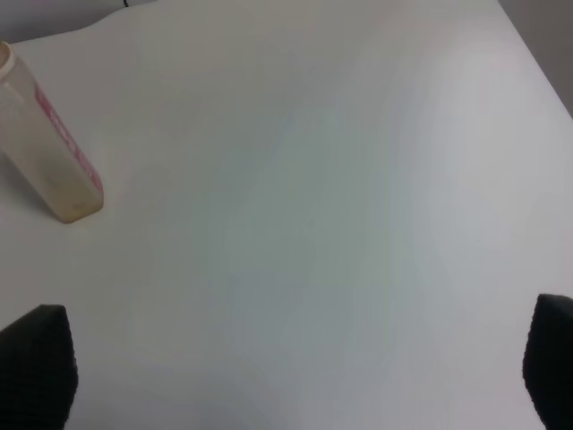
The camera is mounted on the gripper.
the surface at <509, 210> distance to camera: 40.2 centimetres
depth to the surface at <154, 182>: 45.3 centimetres
the surface at <260, 305> vs the surface at <368, 84> closest: the surface at <260, 305>
the surface at <343, 198> observed depth: 42.4 centimetres
the surface at <213, 409> camera depth: 33.1 centimetres
lens-to-surface at <318, 31> distance: 56.1 centimetres
real distance the surface at <318, 31> to the surface at <509, 210>: 27.7 centimetres
